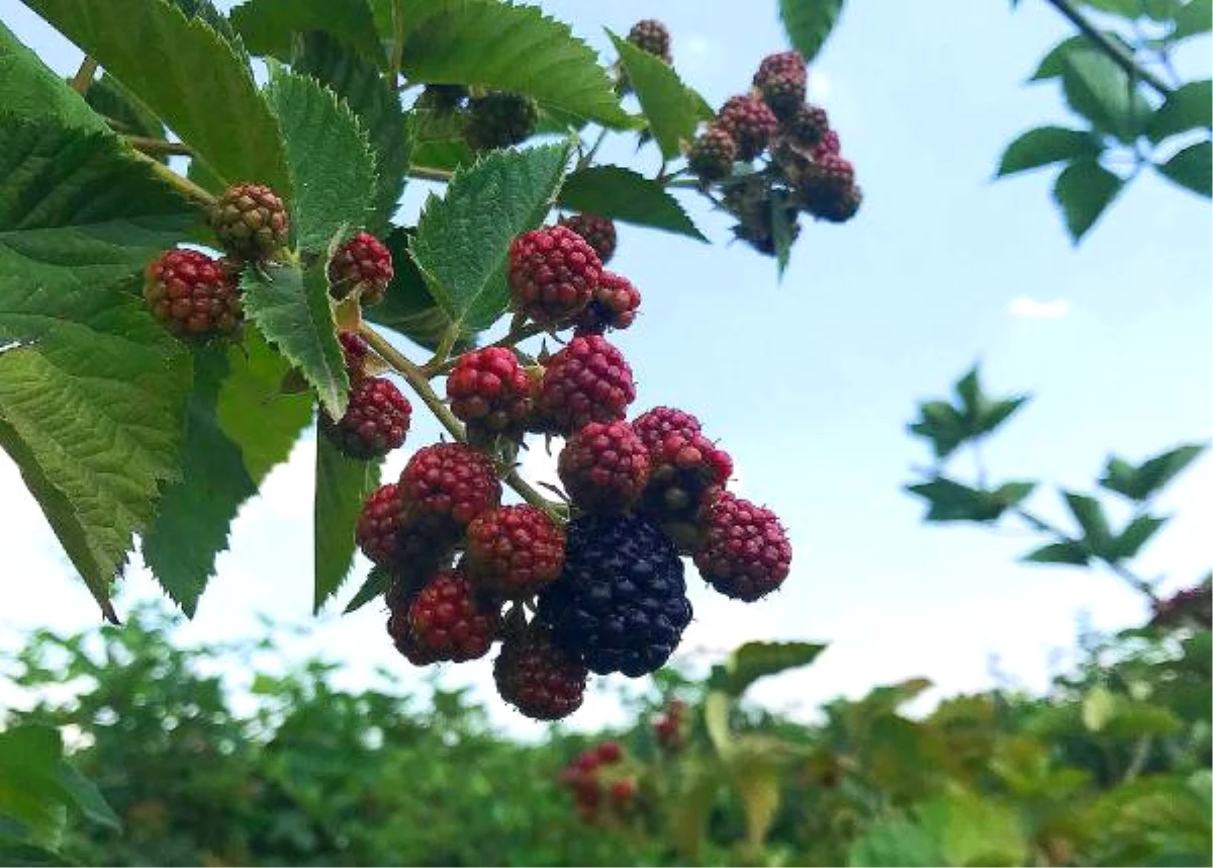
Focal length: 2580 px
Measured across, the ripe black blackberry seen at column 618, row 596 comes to 0.022 m.
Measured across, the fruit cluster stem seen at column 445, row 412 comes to 0.002 m.
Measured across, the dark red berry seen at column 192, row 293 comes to 0.016 m.
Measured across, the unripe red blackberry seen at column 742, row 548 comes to 0.014 m.
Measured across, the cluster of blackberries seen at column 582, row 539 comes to 0.060 m.
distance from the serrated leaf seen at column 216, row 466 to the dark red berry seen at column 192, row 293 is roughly 0.124 m
